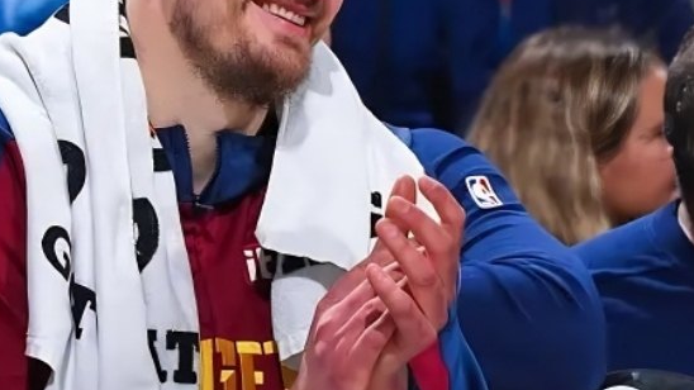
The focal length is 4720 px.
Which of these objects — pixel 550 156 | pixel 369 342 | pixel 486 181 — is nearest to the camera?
pixel 369 342

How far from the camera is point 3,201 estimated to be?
625 centimetres

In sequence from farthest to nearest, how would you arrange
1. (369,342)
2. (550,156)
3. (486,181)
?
(550,156) > (486,181) > (369,342)

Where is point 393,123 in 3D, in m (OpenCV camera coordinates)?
(0.10, -0.15, 10.09)

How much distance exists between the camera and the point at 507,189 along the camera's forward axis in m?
7.19

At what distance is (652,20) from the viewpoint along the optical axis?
1169 cm

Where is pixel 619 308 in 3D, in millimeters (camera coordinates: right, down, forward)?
(446, 185, 7744)

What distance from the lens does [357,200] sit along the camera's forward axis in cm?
647

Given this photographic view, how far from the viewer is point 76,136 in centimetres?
636

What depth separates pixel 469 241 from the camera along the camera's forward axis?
23.1ft

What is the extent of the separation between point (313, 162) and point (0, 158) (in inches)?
17.5

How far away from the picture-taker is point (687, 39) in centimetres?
821

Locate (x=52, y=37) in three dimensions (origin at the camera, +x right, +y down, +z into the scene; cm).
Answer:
(-41, -22, 657)

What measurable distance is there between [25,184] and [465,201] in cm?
100

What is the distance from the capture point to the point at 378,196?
6560 millimetres

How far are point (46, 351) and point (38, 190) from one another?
253 mm

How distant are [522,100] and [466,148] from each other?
254 cm

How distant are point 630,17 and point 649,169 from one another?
1732 millimetres

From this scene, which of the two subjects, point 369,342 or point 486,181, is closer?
point 369,342

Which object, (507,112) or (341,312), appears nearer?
(341,312)

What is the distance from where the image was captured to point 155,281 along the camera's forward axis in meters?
6.30

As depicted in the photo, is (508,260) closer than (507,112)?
Yes

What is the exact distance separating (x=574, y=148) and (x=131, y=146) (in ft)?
11.0
